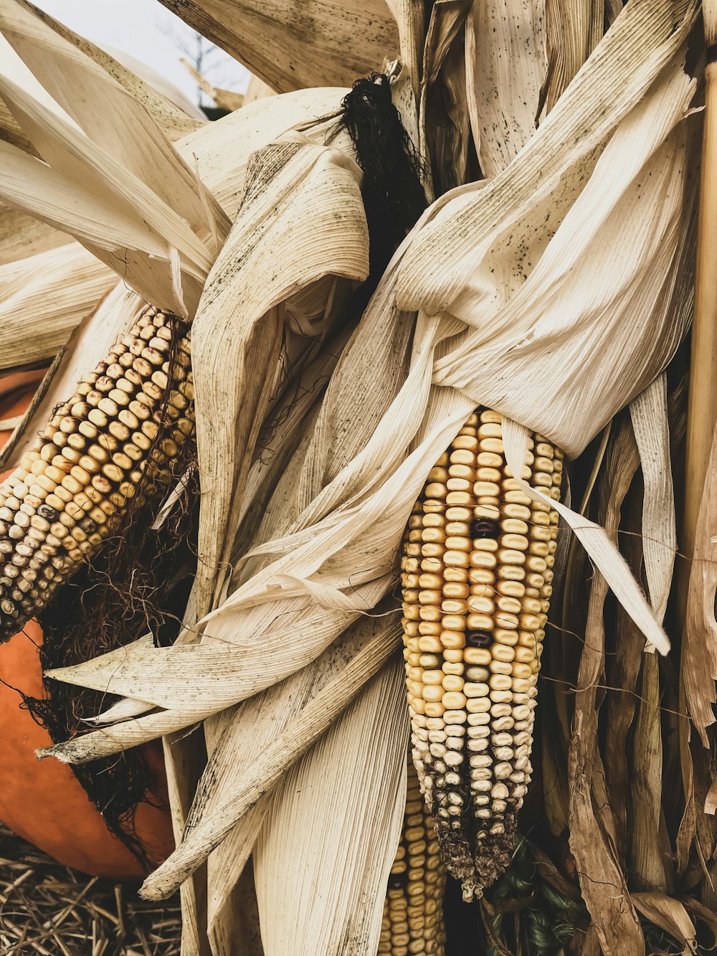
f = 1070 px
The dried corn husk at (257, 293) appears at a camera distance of 32.5 cm.
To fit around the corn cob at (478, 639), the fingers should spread 3.9 cm.
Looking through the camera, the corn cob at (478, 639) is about 31.1 cm away.
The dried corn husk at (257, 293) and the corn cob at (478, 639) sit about 12.2 cm from each other.
